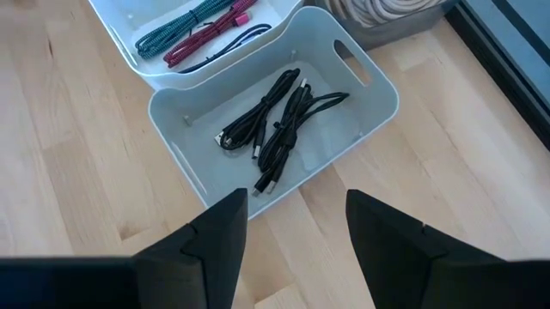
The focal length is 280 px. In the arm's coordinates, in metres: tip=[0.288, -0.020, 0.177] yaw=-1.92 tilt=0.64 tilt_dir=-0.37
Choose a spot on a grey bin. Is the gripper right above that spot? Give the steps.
Grey bin: at (371, 77)
Spot straight below the gripper: (281, 222)
Offset right in the picture ≈ 0.083 m
Offset up in the picture ≈ 0.132 m
Picture right, in the arm's axes = (cos(yaw), sin(yaw)) = (cos(-1.92), sin(-1.92)) = (-0.342, -0.940)
Picture up, in the arm's axes = (-sin(yaw), cos(yaw)) = (0.940, -0.342)
Move = offset right × picture right + offset up × picture up = 0.083 × (-0.342, -0.940) + 0.132 × (0.940, -0.342) = (0.096, -0.123) m
Target = tip + move = (0.288, -0.020) + (0.096, -0.123) = (0.384, -0.143) m
Length of the move = √(0.096² + (-0.123)²) = 0.156 m
Lined up (within 0.02 m)? 0.156 ≥ 0.02, so no
